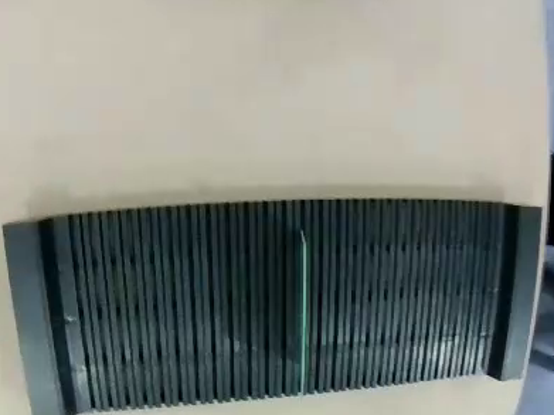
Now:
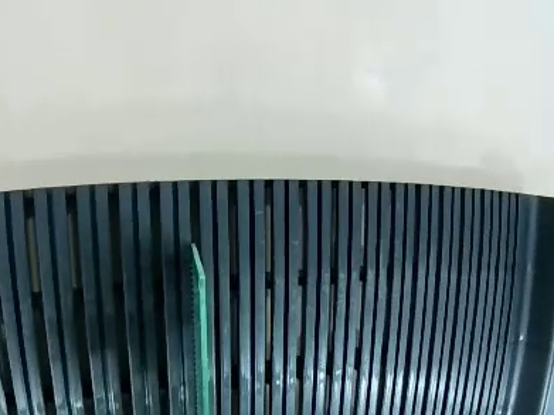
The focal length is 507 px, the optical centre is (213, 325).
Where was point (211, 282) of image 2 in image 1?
[309, 249]
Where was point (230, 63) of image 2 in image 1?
[316, 132]
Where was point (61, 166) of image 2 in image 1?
[230, 188]
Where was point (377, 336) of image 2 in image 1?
[398, 283]
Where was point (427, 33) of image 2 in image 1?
[434, 102]
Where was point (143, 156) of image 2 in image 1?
[272, 183]
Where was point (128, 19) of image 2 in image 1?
[262, 109]
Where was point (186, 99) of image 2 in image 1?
[293, 153]
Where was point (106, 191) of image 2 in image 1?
[256, 203]
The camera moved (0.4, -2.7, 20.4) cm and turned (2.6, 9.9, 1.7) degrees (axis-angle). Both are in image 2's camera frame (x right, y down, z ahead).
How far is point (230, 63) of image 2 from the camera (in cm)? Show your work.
In image 1: (316, 132)
Lens distortion: too large to triangulate
Depth by eye ≈ 20.6 cm
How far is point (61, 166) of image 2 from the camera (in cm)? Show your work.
In image 1: (230, 188)
Lens distortion: too large to triangulate
Depth by eye ≈ 19.6 cm
